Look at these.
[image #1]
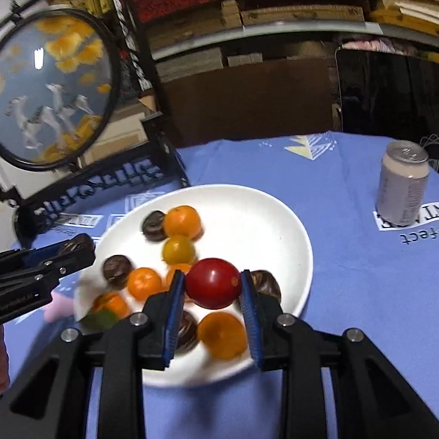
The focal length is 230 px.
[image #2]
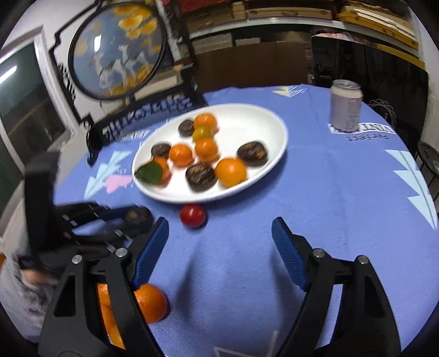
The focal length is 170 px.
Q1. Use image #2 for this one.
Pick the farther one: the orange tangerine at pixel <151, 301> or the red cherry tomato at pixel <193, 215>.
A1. The red cherry tomato

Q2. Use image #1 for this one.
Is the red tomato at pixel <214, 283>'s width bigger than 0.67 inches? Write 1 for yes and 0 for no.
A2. 1

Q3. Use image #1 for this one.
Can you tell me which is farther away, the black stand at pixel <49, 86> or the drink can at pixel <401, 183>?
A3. The black stand

